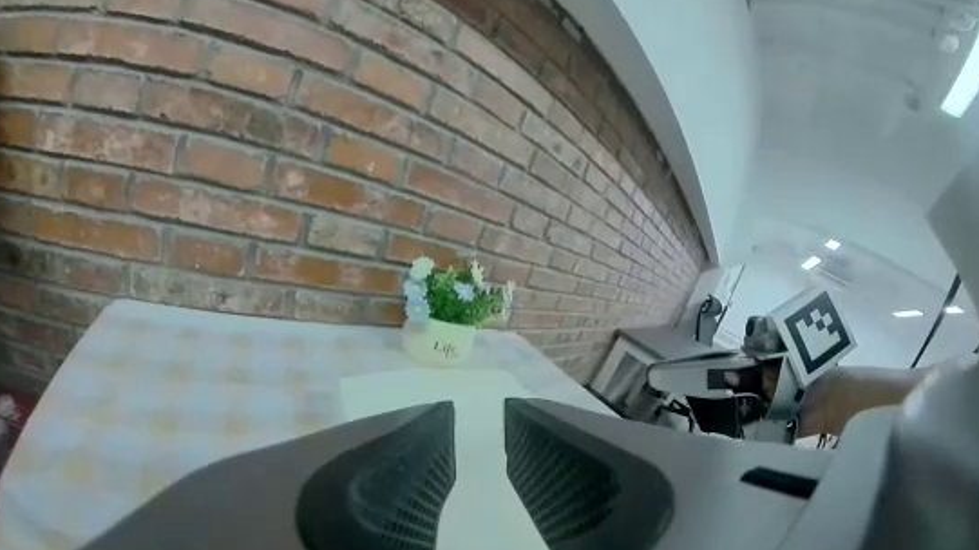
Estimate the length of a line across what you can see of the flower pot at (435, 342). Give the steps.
Actual span ≈ 11.1 cm
Edge pixels: (405, 337), (470, 349)
Apparent span = √((470 - 405)² + (349 - 337)²) = 66 px
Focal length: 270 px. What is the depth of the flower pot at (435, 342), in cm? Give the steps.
Depth = focal length · actual span / apparent span = 270 · 11.1 / 66 = 45.4 cm
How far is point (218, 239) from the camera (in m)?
0.281
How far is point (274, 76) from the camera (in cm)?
24.9
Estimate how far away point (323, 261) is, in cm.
37.6
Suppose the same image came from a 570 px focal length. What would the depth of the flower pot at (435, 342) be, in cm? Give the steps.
Depth = focal length · actual span / apparent span = 570 · 11.1 / 66 = 95.9 cm
